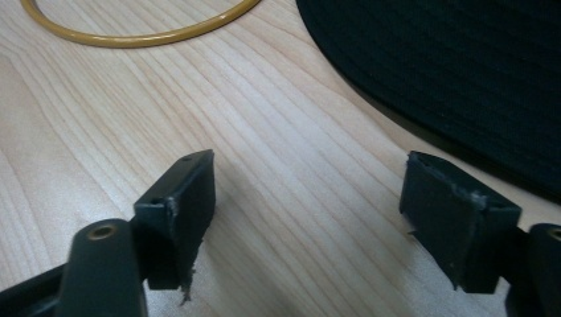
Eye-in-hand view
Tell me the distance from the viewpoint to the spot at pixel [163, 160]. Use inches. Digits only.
4.6
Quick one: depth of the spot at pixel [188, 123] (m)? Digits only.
0.126
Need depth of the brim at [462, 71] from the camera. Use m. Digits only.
0.121
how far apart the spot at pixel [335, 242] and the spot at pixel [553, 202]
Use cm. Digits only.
8.4
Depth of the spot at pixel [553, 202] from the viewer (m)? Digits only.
0.107
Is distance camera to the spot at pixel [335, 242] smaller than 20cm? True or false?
true
